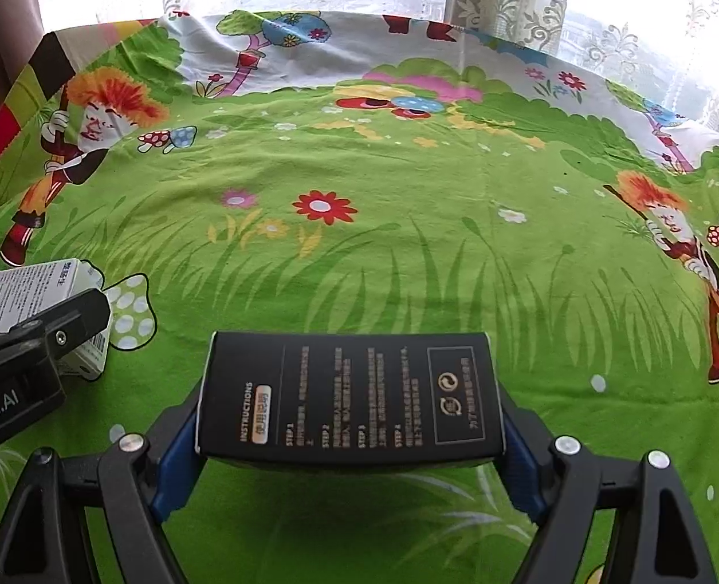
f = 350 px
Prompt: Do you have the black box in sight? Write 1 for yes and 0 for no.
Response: 1

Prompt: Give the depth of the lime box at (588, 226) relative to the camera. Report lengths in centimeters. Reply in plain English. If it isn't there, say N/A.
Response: N/A

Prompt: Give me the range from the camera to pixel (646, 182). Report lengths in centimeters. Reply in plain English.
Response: 28.7 cm, roughly.

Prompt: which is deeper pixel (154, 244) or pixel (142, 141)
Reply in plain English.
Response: Pixel (142, 141) lies farther out.

